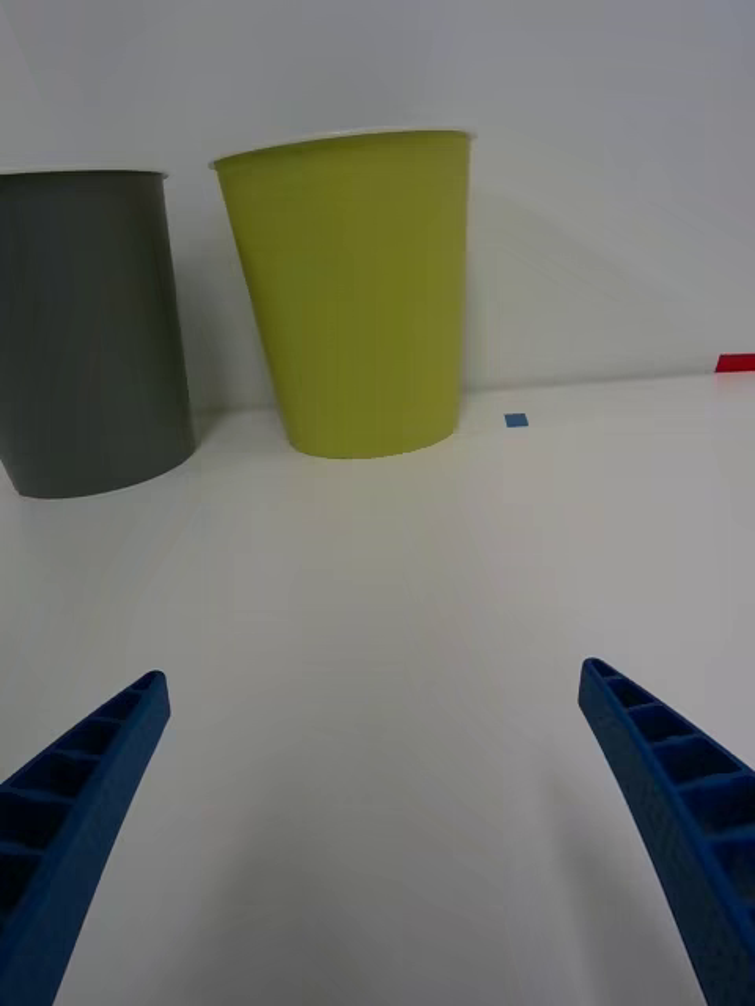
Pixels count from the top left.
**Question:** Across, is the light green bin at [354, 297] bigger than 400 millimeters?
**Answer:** No.

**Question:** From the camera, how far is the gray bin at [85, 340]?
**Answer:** 446 millimeters.

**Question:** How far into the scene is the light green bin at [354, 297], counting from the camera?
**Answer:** 444 millimeters.

